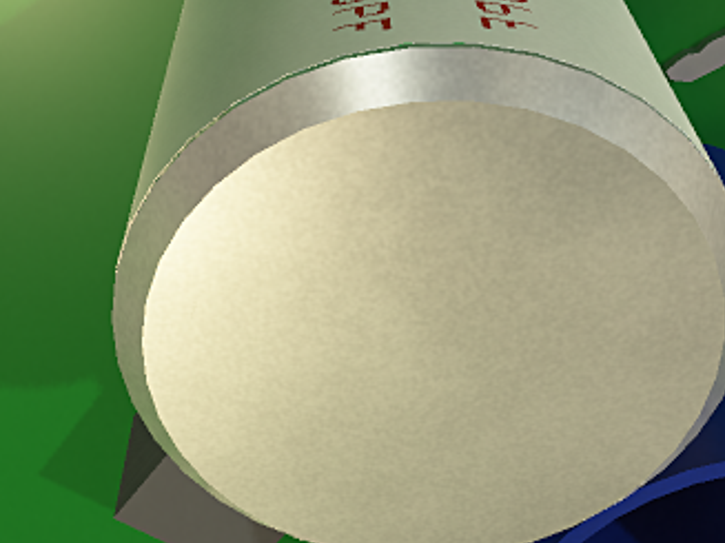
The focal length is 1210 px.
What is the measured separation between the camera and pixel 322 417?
14.3 centimetres

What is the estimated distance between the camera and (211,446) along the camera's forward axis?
14.6 centimetres

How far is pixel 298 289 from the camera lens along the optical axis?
13.3 centimetres

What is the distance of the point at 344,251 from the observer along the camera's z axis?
0.130 m

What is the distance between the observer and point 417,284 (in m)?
0.133

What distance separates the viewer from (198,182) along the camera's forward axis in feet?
0.413
